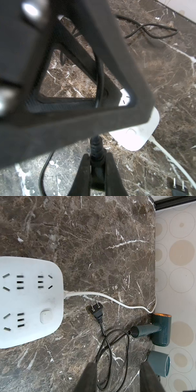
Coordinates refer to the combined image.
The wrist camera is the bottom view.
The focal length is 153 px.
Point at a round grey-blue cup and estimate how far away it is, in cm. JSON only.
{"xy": [159, 363], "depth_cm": 56.5}
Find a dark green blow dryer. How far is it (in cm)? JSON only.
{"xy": [159, 330], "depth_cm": 57.1}
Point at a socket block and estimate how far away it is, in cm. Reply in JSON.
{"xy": [17, 301], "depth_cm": 17.7}
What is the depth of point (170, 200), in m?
0.658
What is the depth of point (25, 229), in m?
0.211
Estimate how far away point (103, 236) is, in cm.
35.6
